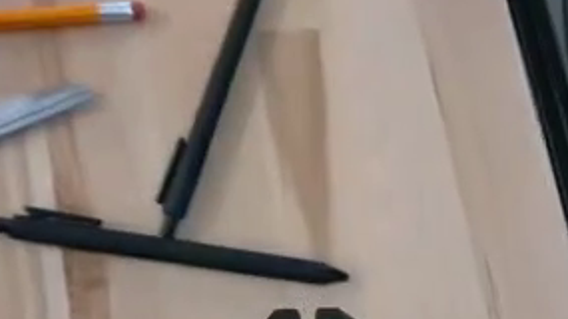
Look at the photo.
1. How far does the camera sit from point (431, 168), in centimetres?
Point (431, 168) has a depth from the camera of 29.3 centimetres.
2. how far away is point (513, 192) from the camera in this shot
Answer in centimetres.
From where the picture was taken, point (513, 192) is about 29.9 centimetres away.
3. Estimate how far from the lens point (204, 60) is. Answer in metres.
Relative to the camera, point (204, 60) sits at a depth of 0.284 metres.
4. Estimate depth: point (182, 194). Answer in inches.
The distance between the lens and point (182, 194) is 10.1 inches.
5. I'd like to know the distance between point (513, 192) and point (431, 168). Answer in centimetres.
A straight line from point (513, 192) to point (431, 168) would be 4.1 centimetres long.
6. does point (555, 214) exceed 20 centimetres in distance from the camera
Yes.
